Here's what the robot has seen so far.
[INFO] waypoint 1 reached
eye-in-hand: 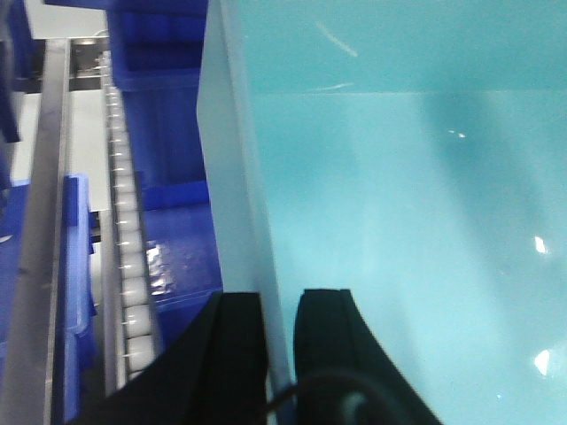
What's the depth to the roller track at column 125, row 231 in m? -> 0.535 meters.
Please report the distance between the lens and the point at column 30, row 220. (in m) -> 0.491 meters.
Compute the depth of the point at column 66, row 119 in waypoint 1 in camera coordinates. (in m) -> 0.624 meters.
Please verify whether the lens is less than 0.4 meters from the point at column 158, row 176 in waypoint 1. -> No.
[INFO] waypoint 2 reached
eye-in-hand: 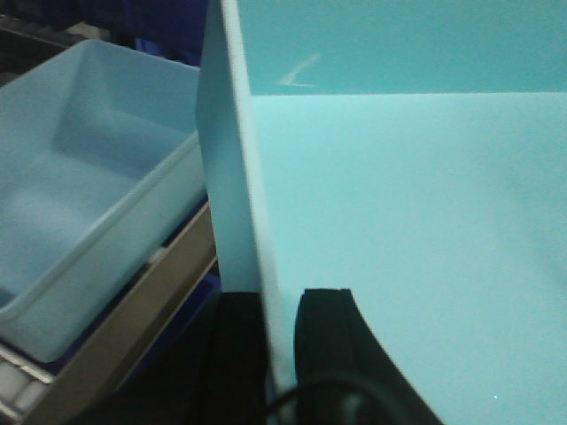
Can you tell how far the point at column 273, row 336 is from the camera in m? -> 0.091 meters.
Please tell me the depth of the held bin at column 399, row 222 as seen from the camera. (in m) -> 0.220 meters.
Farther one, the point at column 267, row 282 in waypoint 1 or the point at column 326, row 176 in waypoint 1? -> The point at column 326, row 176 in waypoint 1.
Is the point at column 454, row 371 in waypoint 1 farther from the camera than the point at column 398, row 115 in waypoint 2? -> No.
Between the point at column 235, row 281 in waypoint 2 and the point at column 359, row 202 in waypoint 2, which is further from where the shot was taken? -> The point at column 359, row 202 in waypoint 2.
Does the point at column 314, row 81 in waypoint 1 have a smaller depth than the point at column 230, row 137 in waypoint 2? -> No.
